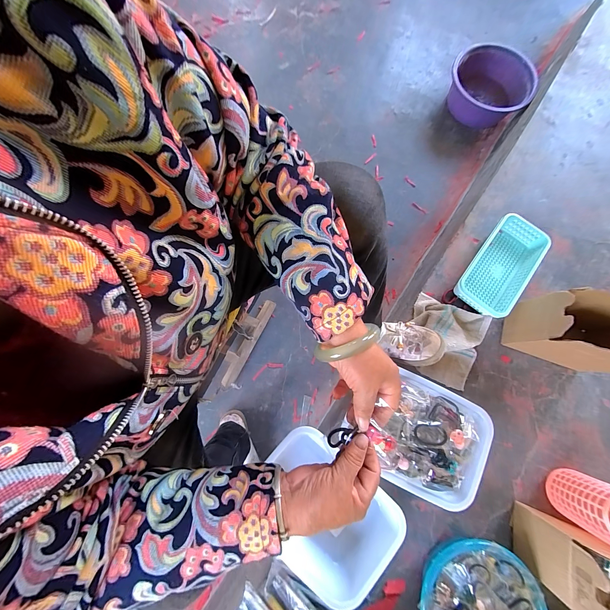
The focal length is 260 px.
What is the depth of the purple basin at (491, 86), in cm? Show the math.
Edge pixels: (450, 85), (537, 84)
Real span ≈ 30.5 cm
Span in the image = √((537 − 450)² + (85 − 84)²) = 87 px
Distance from the camera = focal length × real span / span in the image = 260 × 30.5 / 87 = 91.1 cm
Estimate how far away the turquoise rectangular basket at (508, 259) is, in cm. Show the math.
Edge pixels: (532, 223), (474, 310)
Real span ≈ 26.0 cm
Span in the image = √((532 − 474)² + (310 − 223)²) = 105 px
Distance from the camera = focal length × real span / span in the image = 260 × 26.0 / 105 = 64.4 cm
